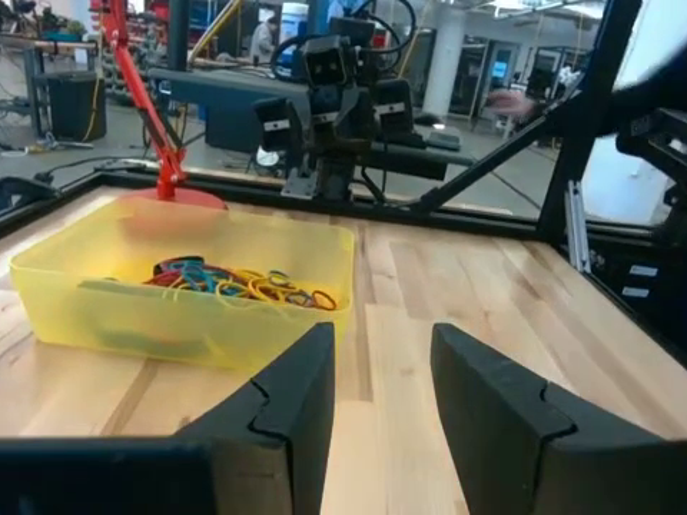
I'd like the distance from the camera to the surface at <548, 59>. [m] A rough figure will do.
I'd estimate 3.19 metres.
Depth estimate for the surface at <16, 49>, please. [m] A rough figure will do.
Roughly 3.07 metres.
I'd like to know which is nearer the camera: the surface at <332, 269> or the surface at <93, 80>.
The closer one is the surface at <332, 269>.
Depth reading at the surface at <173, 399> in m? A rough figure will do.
The camera is 0.25 metres from the surface at <173, 399>.
